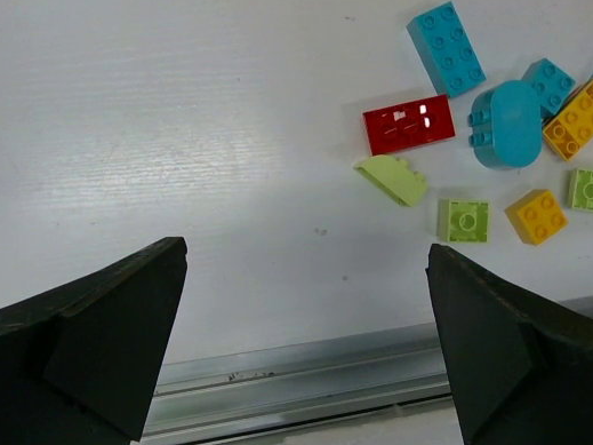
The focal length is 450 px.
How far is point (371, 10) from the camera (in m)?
0.335
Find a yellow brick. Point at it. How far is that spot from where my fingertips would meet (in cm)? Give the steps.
Where the fingertips would meet: at (303, 252), depth ≈ 14.9 cm
Yellow brick: at (536, 215), depth ≈ 33.5 cm
Ahead = object depth − fingertip depth = 33.5 − 14.9 = 18.6 cm
Right of the fingertips ≈ 16.7 cm
Down from the fingertips ≈ -0.7 cm
Straight-line distance = √(ahead² + right² + down²) = √(18.6² + 16.7² + (-0.7)²) = 25.0 cm
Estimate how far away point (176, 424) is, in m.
0.337
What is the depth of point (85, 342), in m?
0.088
